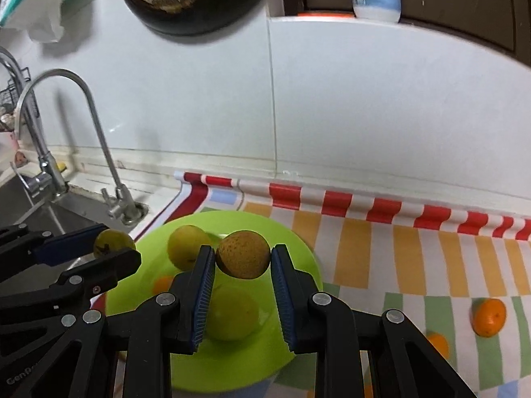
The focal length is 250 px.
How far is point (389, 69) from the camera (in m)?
0.217
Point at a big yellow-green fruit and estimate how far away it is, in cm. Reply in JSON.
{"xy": [233, 312], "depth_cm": 17.5}
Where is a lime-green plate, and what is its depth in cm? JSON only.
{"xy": [222, 365], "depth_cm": 16.3}
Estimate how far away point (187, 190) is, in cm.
40.5
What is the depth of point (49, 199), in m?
0.469
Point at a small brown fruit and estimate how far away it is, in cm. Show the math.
Position in the image: (244, 252)
Edge pixels: (241, 278), (244, 230)
Size in pixels = √((244 − 241)² + (278 − 230)²) = 48 px
Physical size ≈ 2.3 cm
Depth = focal length × physical size / size in pixels = 250 × 2.3 / 48 = 12.0 cm
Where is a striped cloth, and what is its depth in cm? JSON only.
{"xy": [426, 261], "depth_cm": 22.9}
